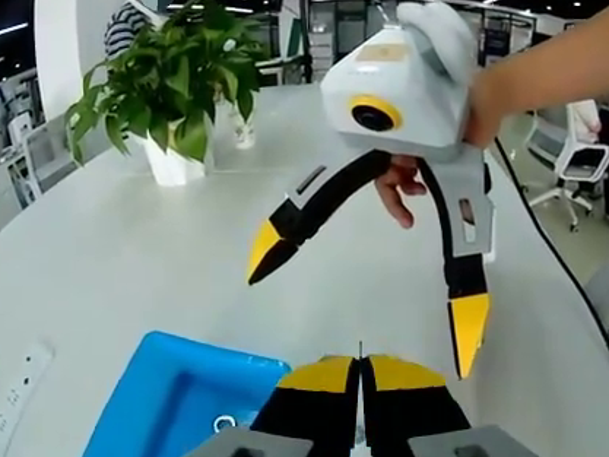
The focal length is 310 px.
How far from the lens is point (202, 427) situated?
7.53 inches

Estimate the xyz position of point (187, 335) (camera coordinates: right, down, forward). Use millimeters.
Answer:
(-116, 102, 271)

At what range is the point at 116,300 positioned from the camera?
317mm

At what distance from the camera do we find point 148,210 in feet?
1.620

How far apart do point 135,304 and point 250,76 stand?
14.93 inches

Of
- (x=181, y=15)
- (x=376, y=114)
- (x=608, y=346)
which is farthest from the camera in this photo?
(x=181, y=15)

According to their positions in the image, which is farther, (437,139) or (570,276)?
(570,276)

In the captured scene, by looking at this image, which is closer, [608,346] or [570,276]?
[608,346]

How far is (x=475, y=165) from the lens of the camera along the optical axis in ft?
0.525

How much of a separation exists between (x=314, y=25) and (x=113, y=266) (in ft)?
20.454

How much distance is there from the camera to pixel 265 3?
4.232m

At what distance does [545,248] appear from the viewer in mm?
301

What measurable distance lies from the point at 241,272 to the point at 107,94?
38.1 centimetres

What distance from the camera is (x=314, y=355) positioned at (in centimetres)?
24.2

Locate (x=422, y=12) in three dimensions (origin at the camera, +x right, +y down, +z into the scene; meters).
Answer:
(0.055, -0.111, 0.120)

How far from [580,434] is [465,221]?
0.202 metres

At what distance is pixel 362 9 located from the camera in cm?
475.4

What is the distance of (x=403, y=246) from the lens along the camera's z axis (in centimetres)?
34.8

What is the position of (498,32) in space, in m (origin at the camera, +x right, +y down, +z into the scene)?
(3.423, -3.664, 4.005)

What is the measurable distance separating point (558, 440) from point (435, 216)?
1.047 feet

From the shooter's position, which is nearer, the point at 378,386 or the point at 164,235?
the point at 378,386

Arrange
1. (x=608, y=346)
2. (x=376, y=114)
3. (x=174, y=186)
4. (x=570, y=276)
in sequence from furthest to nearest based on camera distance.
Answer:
1. (x=174, y=186)
2. (x=570, y=276)
3. (x=608, y=346)
4. (x=376, y=114)

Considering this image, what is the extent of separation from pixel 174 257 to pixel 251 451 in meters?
0.359
